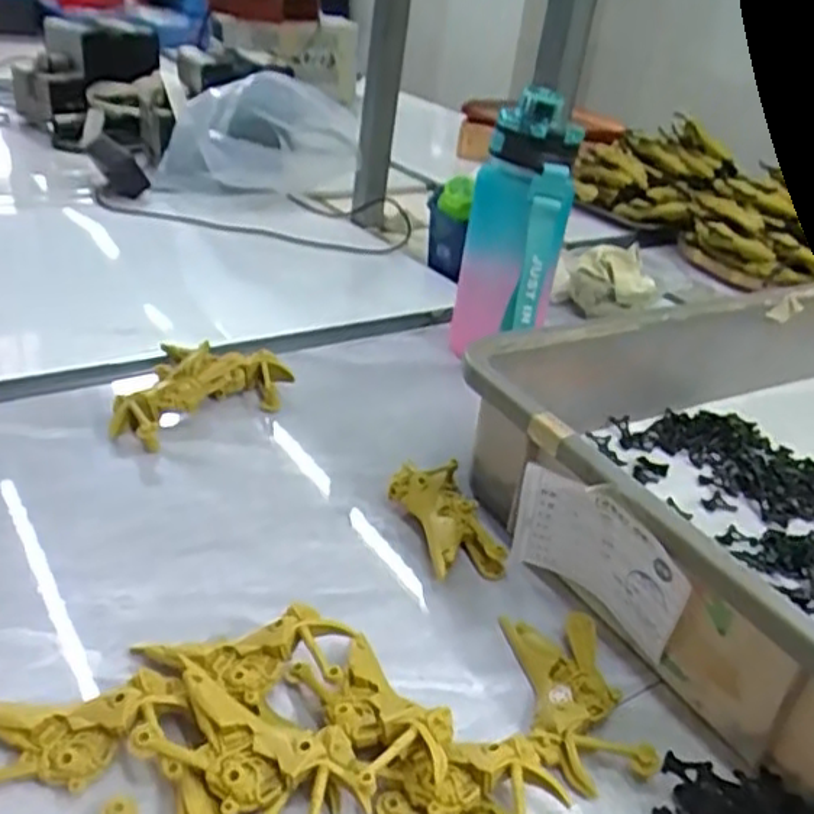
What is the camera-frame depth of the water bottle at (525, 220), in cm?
68.6
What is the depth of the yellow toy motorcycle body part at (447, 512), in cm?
50.8
